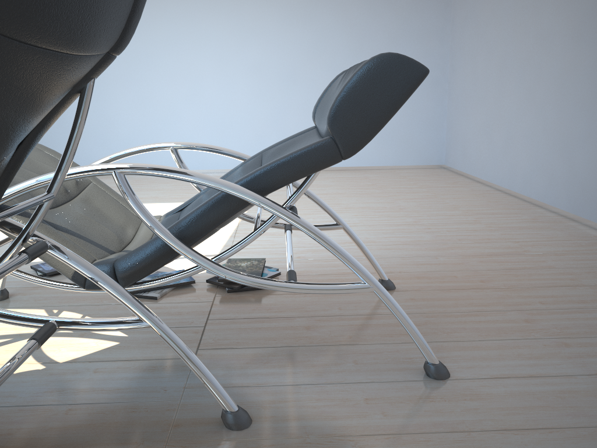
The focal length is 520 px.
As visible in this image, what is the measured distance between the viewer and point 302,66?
19.8 ft

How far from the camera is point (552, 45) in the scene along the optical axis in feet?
12.4

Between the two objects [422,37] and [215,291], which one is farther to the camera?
[422,37]

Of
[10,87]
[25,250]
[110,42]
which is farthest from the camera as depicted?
[25,250]

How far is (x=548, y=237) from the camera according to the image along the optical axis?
314 centimetres

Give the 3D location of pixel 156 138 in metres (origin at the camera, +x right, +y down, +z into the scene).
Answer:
(-1.69, -1.02, 6.15)

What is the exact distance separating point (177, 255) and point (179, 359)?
399mm

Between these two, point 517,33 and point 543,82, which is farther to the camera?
point 517,33

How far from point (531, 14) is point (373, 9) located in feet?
7.30

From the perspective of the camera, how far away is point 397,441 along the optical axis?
4.21 feet

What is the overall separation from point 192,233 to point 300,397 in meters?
0.57

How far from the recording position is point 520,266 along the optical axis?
8.55 ft

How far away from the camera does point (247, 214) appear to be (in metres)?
2.23

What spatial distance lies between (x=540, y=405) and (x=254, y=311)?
109 cm

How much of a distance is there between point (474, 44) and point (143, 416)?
16.5 feet

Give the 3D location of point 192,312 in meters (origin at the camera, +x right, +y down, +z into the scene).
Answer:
(-0.43, 0.36, 2.10)

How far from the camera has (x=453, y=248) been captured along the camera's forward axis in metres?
2.93

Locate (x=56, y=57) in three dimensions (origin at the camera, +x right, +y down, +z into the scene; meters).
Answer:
(-0.38, -0.26, 0.81)

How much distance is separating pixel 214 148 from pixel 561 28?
2.88 m

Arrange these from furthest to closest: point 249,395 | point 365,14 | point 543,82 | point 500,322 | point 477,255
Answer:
1. point 365,14
2. point 543,82
3. point 477,255
4. point 500,322
5. point 249,395

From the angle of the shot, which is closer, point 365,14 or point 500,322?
point 500,322

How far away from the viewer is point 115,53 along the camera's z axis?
108 centimetres

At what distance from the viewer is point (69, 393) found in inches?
60.0
